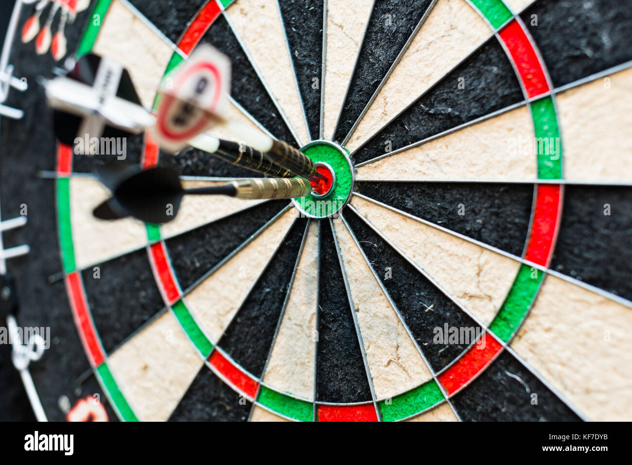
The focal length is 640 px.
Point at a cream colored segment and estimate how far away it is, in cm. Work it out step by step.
Pixel: (380, 326)
Edges: (336, 220), (406, 390)
Size in pixels = √((406 - 336)² + (390 - 220)²) = 184 px
Physical size ≈ 8.0 cm
Distance from the camera = focal length × physical size / size in pixels = 640 × 8.0 / 184 = 27.8 cm
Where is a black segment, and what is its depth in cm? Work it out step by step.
Pixel: (336, 332)
Edges: (324, 221), (345, 402)
Size in pixels = √((345 - 324)² + (402 - 221)²) = 182 px
Physical size ≈ 8.2 cm
Distance from the camera = focal length × physical size / size in pixels = 640 × 8.2 / 182 = 28.8 cm
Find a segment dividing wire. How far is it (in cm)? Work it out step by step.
Pixel: (472, 317)
Edges: (349, 205), (584, 420)
Size in pixels = √((584 - 349)² + (420 - 205)²) = 319 px
Physical size ≈ 12.7 cm
Distance from the camera = focal length × physical size / size in pixels = 640 × 12.7 / 319 = 25.5 cm
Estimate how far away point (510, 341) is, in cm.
25.2
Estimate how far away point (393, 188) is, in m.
0.276
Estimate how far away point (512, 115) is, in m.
0.250
